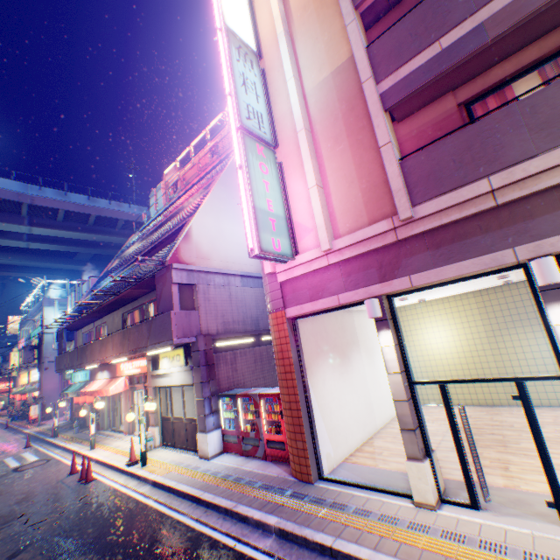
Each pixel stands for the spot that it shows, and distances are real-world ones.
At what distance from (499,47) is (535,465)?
9.05 metres

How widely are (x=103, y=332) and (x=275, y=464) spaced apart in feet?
53.1

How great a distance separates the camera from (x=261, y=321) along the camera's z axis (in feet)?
45.6

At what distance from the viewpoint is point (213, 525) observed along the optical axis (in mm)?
6395

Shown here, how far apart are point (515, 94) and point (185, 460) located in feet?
49.4

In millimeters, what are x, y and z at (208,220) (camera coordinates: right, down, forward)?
(-3337, -2764, 13102)

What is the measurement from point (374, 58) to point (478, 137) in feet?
10.8

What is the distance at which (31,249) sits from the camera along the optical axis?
47844 millimetres

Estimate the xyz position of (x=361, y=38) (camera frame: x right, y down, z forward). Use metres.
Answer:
(1.99, -5.86, 6.81)

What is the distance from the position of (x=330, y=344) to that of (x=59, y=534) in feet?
28.7

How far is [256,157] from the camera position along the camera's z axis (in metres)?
7.47

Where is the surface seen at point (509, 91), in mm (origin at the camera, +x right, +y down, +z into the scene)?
(5098, -4185, 6215)

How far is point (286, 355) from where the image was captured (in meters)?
7.91

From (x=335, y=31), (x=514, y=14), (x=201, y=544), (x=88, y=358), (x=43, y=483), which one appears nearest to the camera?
(x=514, y=14)

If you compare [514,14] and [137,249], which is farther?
[137,249]

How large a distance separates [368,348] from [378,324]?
558cm

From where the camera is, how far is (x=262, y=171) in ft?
24.6

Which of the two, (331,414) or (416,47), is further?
(331,414)

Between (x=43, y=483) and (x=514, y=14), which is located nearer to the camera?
(x=514, y=14)

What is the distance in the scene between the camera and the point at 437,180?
5.52m

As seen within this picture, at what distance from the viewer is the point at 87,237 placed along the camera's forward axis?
40.8 metres

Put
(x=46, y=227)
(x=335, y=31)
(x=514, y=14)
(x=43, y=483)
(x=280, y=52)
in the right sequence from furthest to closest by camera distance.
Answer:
(x=46, y=227) → (x=43, y=483) → (x=280, y=52) → (x=335, y=31) → (x=514, y=14)

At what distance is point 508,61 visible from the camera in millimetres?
6004
